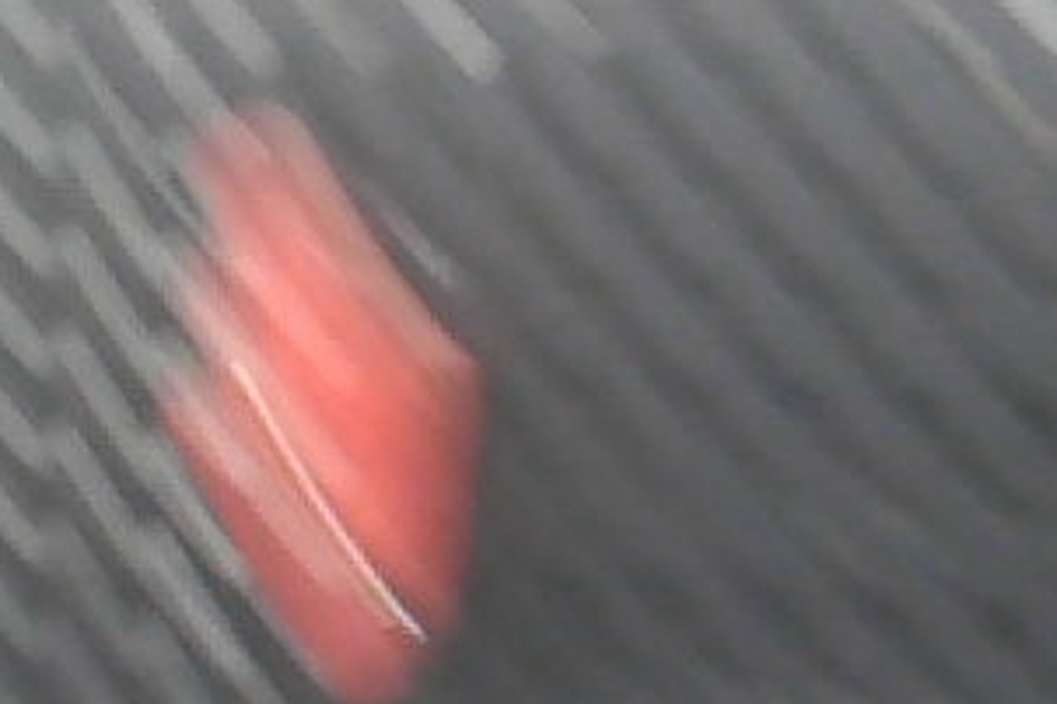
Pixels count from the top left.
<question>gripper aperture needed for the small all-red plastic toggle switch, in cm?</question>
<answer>4.9 cm</answer>
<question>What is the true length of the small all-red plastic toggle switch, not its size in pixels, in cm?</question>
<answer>8.4 cm</answer>
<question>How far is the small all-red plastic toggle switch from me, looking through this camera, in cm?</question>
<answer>27.1 cm</answer>
